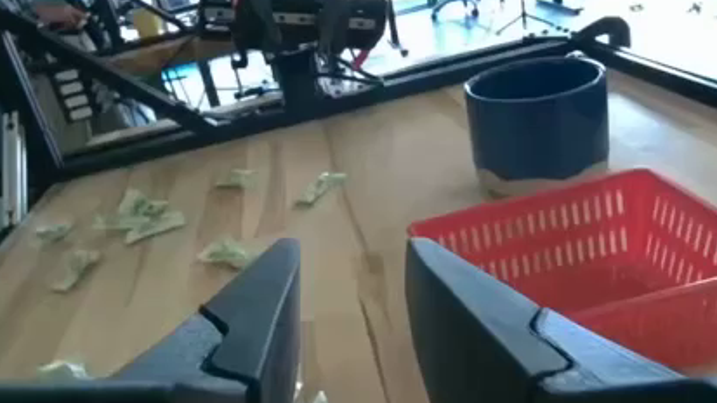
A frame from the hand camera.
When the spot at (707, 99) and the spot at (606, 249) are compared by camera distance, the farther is the spot at (707, 99).
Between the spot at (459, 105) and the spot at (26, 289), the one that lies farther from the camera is the spot at (459, 105).
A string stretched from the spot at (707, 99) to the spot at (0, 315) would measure 65.7cm.
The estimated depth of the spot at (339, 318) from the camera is 37.2cm.
